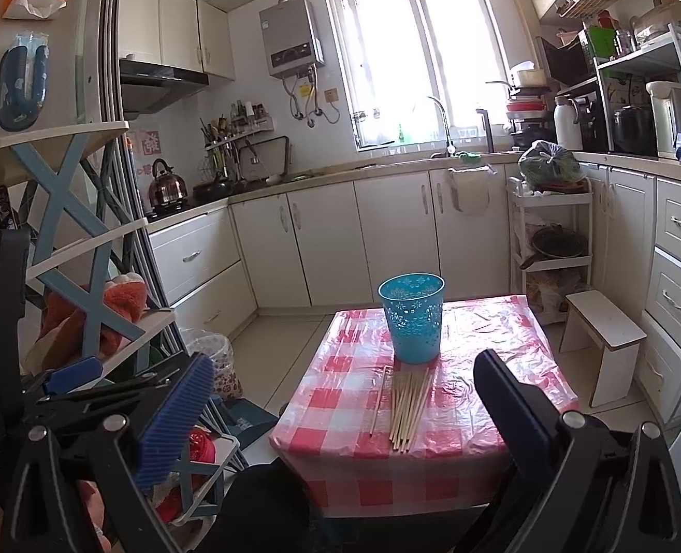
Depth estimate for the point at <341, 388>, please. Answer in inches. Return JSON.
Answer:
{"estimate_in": 24.1}
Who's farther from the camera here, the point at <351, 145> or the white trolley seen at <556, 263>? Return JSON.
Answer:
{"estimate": "point at <351, 145>"}
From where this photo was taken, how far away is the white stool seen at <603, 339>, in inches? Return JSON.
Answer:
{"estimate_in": 28.9}
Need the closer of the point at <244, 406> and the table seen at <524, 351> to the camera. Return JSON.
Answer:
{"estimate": "table seen at <524, 351>"}
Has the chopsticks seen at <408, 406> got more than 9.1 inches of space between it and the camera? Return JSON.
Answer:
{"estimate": true}
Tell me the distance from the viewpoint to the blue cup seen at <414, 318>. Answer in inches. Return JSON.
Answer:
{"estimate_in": 23.4}
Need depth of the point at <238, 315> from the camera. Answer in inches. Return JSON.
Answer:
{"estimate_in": 70.6}
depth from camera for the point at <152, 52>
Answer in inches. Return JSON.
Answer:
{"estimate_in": 46.4}
